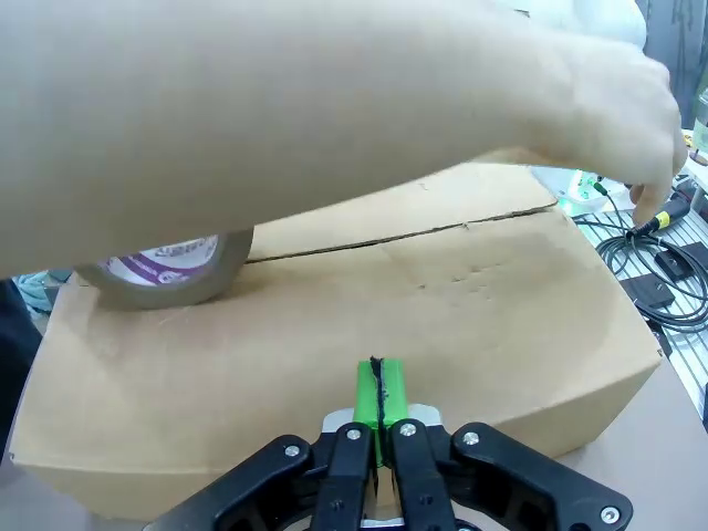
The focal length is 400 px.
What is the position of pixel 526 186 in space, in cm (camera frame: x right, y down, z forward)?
(12.8, -6.1, 27.1)

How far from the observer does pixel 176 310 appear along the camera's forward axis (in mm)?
210

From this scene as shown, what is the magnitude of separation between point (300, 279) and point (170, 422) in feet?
0.34

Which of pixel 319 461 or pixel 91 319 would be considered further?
pixel 91 319

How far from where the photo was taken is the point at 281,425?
0.16 meters

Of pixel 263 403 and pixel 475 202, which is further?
pixel 475 202

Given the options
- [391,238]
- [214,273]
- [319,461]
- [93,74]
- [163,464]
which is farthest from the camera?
[391,238]

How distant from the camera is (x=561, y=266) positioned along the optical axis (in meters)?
0.21

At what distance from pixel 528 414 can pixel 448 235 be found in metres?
0.12

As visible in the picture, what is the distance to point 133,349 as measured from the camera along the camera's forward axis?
18.9 cm

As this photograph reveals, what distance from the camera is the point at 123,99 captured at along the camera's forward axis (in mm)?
83

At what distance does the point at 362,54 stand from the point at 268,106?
31 millimetres

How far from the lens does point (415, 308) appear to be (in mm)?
199

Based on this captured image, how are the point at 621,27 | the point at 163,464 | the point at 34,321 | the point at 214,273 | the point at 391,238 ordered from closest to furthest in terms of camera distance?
the point at 163,464 → the point at 214,273 → the point at 391,238 → the point at 621,27 → the point at 34,321

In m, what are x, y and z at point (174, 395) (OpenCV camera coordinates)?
(-0.084, 0.060, 0.171)

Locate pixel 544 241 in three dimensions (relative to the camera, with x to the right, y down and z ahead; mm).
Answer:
(120, -18, 227)

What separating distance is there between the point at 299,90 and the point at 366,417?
3.91 inches

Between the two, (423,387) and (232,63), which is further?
(423,387)

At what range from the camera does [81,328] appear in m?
0.20

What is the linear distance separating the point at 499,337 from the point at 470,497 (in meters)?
0.10

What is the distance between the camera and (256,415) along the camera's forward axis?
0.16m

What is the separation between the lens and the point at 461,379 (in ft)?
0.55

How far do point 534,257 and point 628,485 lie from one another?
17.7 centimetres
